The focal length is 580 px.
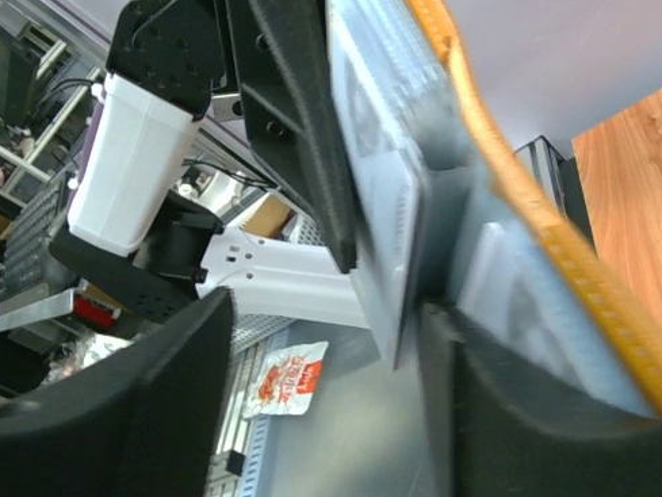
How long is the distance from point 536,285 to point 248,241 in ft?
1.33

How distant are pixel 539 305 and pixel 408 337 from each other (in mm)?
54

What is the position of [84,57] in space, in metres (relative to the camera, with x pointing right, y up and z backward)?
(-0.282, 0.219, -0.664)

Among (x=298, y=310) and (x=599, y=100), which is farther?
(x=599, y=100)

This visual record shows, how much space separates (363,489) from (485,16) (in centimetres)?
51.5

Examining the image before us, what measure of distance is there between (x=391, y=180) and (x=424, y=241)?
0.01 meters

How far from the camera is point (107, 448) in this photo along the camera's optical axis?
77 mm

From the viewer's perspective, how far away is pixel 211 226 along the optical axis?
486 millimetres

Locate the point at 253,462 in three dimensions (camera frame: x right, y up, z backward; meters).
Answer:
(-0.103, -0.286, -0.795)

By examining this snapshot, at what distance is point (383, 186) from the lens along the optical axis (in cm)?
12.1

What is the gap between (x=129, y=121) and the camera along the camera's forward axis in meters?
0.35

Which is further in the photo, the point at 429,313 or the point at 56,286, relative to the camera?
the point at 56,286

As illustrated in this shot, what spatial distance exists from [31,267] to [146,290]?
0.33m

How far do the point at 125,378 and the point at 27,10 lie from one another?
68.3 cm

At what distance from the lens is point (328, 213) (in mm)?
148

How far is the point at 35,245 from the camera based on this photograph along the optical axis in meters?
0.71

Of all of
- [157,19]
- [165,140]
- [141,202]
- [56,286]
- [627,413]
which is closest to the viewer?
[627,413]

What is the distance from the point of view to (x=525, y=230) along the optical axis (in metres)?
0.09

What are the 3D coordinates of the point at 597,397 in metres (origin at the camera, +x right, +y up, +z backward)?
(0.036, -0.020, -0.079)

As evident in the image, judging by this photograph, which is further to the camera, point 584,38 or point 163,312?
point 584,38

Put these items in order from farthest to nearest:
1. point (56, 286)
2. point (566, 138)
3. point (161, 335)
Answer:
point (566, 138) > point (56, 286) > point (161, 335)

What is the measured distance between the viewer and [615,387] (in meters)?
0.08

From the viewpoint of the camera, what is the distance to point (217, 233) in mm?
487
